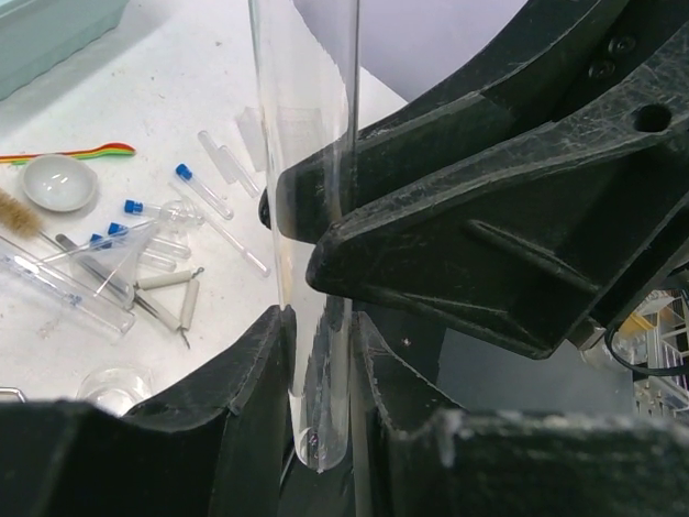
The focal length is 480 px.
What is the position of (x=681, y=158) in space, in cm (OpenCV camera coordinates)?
(7.5, -2.2, 10.7)

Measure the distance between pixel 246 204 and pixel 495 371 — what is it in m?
0.403

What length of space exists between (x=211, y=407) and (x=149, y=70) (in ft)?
2.058

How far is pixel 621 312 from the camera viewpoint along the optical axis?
0.442 ft

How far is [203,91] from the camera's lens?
626 mm

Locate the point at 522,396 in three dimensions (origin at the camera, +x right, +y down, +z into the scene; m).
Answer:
(0.248, 0.192, 0.662)

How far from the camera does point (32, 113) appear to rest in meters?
0.495

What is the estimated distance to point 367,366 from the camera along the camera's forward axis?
9.5 cm

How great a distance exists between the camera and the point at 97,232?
0.474 m

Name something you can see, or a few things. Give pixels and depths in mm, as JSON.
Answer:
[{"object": "round dish", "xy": [59, 179], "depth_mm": 464}, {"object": "little blue-capped vials", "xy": [191, 185], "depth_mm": 553}]

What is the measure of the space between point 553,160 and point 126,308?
17.46 inches

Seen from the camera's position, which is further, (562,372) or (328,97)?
(562,372)

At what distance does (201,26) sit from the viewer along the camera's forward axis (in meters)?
0.678

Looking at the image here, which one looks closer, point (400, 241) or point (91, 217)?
point (400, 241)

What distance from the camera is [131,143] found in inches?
21.19

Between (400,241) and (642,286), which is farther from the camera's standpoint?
(642,286)

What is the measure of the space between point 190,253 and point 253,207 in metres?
0.105

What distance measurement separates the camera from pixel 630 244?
116mm
